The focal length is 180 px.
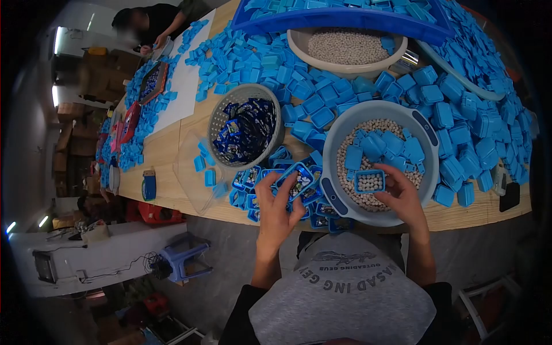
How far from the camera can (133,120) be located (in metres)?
0.92

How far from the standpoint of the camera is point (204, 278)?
5.759 ft

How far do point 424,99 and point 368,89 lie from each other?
14.1 cm

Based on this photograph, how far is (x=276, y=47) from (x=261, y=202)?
479 millimetres

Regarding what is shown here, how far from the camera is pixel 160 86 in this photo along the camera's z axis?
2.722 feet

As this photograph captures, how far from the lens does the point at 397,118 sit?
0.31 metres

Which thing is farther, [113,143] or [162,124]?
[113,143]

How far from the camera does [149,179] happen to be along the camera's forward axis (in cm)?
81.3

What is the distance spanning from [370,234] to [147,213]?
1.88 m

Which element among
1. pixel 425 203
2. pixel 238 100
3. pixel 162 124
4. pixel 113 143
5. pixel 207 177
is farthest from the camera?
pixel 113 143

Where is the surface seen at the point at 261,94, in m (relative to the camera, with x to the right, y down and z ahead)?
(-0.037, -0.230, 0.444)

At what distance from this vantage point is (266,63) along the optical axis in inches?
17.59

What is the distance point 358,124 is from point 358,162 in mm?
91

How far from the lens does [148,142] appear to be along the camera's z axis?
36.56 inches

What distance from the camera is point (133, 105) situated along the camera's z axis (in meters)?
1.06

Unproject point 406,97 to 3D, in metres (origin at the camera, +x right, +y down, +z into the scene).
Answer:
(0.337, -0.210, 0.324)

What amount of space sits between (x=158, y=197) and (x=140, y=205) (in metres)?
1.03

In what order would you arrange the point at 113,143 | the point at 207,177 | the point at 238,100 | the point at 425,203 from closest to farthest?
the point at 425,203
the point at 238,100
the point at 207,177
the point at 113,143

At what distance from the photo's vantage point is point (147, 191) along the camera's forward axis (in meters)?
0.81

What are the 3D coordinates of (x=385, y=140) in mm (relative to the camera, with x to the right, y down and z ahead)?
(245, -85, 333)

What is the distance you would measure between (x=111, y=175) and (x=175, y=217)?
959mm

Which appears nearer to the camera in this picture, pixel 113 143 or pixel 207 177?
pixel 207 177

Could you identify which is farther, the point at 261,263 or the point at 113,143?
the point at 113,143
